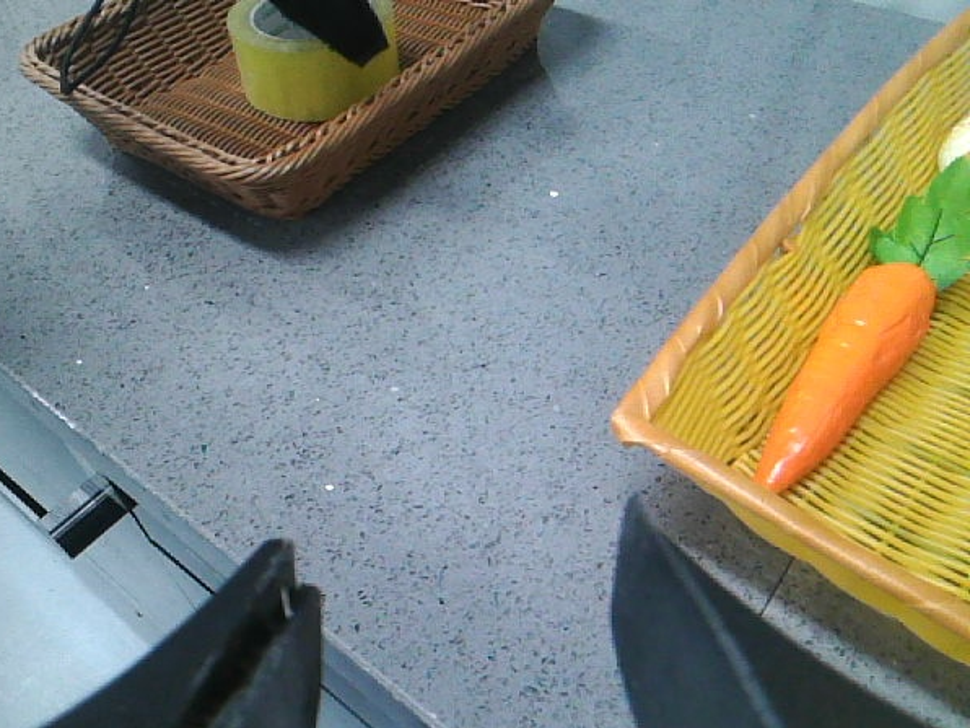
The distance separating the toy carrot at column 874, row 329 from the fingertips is 30.3 cm.
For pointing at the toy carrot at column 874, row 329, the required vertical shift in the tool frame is down.
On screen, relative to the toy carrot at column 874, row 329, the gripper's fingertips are lower.
